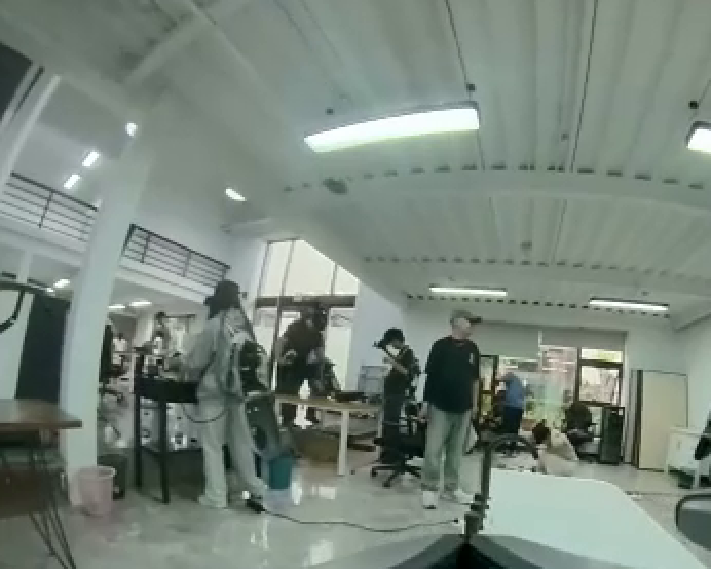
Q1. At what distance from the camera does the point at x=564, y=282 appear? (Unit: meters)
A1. 3.785 m

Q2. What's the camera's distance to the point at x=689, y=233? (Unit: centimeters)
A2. 214.1 cm

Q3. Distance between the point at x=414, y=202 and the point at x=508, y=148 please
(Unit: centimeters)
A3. 126.0 cm

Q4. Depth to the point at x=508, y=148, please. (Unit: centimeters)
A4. 234.5 cm

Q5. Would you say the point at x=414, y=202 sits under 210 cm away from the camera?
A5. no

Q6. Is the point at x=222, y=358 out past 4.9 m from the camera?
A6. no

